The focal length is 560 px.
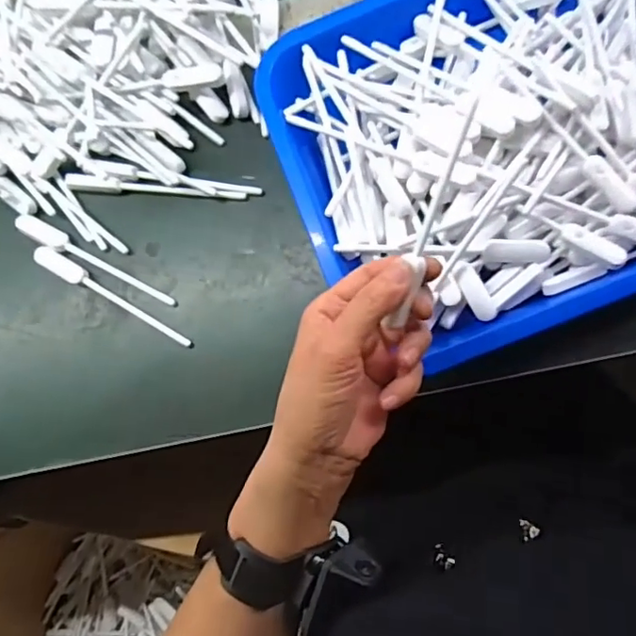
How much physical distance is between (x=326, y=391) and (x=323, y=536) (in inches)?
4.28

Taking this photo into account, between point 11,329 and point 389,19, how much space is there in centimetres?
37.3

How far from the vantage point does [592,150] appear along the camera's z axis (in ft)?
1.20

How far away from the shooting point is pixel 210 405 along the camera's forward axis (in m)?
0.44

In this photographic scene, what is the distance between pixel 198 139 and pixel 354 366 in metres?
0.27

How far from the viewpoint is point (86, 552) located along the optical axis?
31.40 inches

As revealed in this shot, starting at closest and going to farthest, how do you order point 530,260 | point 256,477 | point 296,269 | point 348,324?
point 348,324 < point 256,477 < point 530,260 < point 296,269

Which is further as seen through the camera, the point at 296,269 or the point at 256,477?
the point at 296,269

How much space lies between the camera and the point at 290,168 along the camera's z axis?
0.40 meters

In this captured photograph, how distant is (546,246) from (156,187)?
0.995 feet

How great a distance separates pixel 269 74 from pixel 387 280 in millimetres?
209

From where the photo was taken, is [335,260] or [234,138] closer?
[335,260]

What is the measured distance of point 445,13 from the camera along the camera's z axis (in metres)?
0.40

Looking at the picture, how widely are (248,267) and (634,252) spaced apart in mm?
280

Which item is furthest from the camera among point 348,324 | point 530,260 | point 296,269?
point 296,269

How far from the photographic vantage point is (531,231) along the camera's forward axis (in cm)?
37.6

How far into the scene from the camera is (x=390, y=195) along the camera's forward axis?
399 mm

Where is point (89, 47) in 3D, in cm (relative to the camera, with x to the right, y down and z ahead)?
(-16.9, -20.3, 45.6)

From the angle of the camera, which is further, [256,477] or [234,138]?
[234,138]

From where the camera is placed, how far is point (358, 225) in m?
0.39

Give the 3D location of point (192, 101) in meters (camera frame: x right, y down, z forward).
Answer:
(-0.095, -0.168, 0.461)

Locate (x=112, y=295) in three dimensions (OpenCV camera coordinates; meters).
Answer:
(-0.156, -0.016, 0.459)

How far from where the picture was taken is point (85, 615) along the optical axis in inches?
31.00
